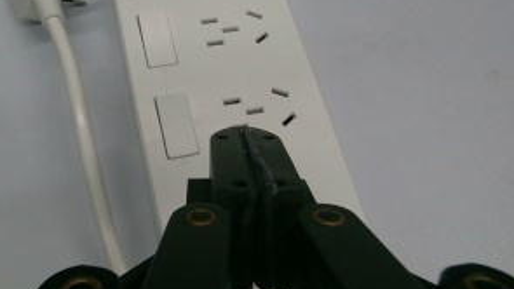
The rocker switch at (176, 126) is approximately 1.3 cm in width.
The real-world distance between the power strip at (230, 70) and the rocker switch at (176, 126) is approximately 3.8 cm.
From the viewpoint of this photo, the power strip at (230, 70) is 17.4 cm away.
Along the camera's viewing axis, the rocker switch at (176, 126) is 16.2 cm out.
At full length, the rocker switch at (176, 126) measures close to 2.9 cm.
